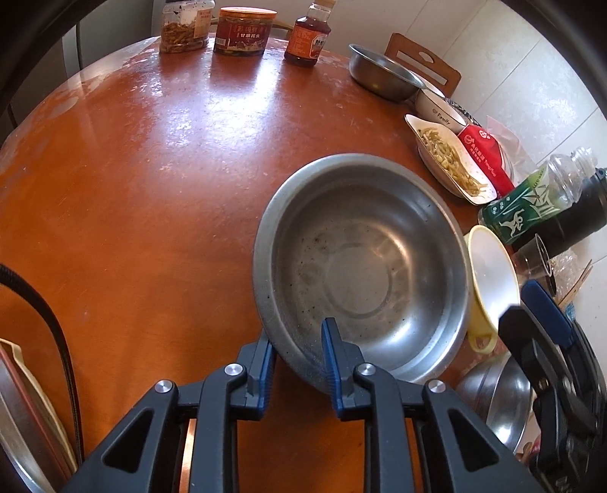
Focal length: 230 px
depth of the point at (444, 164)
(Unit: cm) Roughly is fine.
That's 26 centimetres.
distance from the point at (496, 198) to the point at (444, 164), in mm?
Approximately 115 millimetres.
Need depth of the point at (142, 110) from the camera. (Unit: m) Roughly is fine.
Somewhere near 0.17 metres.
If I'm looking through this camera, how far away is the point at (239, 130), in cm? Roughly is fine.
I'd say 19 centimetres.
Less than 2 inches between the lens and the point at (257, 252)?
No.
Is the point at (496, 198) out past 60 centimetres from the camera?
No.
